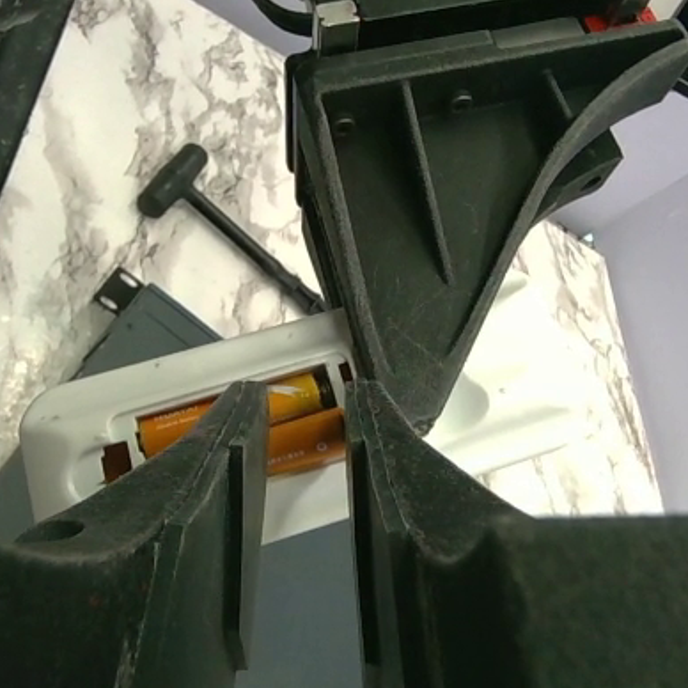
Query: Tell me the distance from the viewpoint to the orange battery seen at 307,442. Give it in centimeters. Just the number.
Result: 15.4
